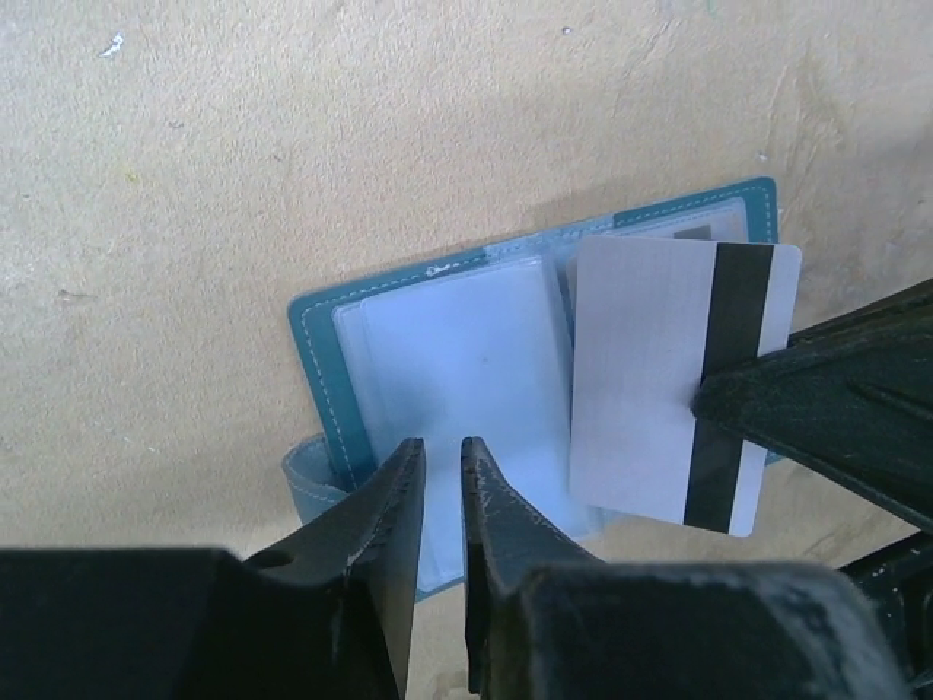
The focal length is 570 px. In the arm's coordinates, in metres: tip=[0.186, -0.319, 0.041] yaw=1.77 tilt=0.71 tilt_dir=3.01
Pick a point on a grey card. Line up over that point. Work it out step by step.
Grey card: at (642, 366)
Where the gripper would land: (427, 429)
Gap right in the picture: about 0.056 m
Gap up in the picture: about 0.020 m
Picture right, in the arm's axes = (cos(yaw), sin(yaw)) = (cos(1.77), sin(1.77)) = (-0.198, 0.980)
Picture up, in the arm's axes = (-sin(yaw), cos(yaw)) = (-0.980, -0.198)
Move = gap right * picture right + gap up * picture up = 0.056 * (-0.198, 0.980) + 0.020 * (-0.980, -0.198) = (-0.031, 0.051) m
Target = tip + move = (0.186, -0.319) + (-0.031, 0.051) = (0.155, -0.268) m
Length of the move = sqrt((-0.031)^2 + 0.051^2) = 0.060 m
Lined up before the move (within 0.02 m)? 0.060 >= 0.02, so no
